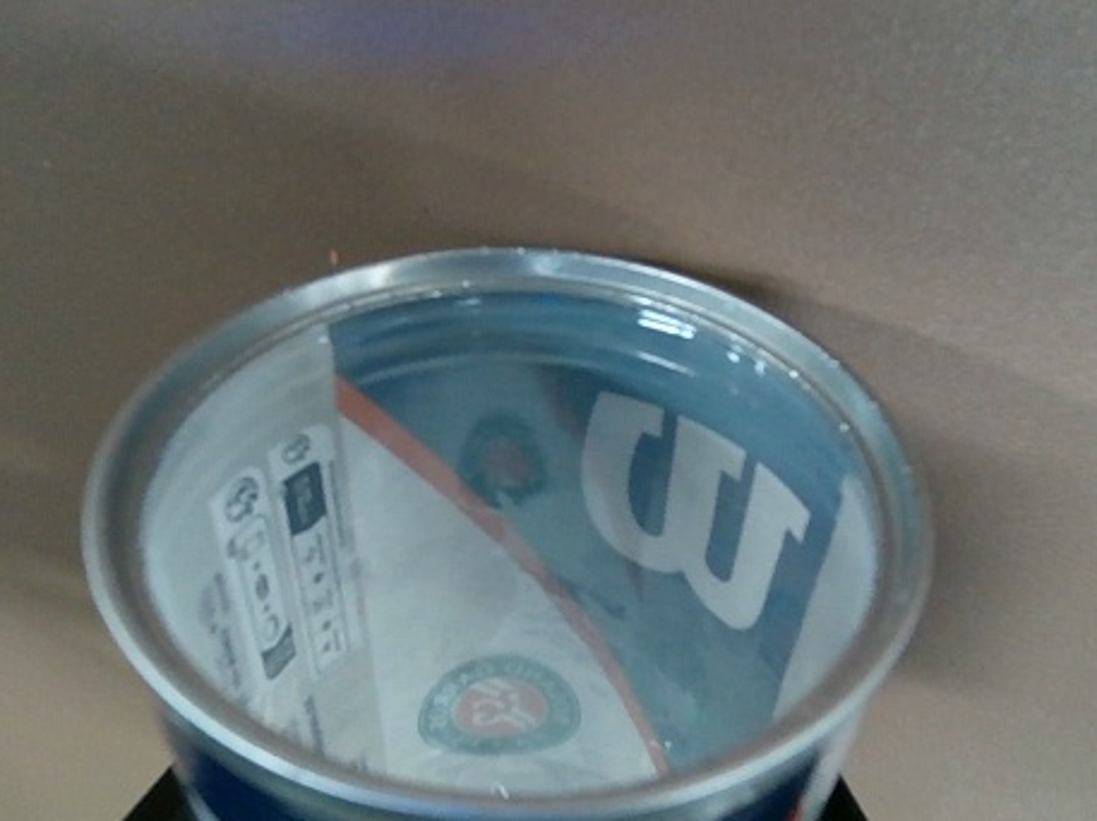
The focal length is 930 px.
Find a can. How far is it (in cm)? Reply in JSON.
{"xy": [512, 562], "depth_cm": 14.3}
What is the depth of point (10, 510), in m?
0.157
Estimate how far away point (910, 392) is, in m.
0.115
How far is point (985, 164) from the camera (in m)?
0.097
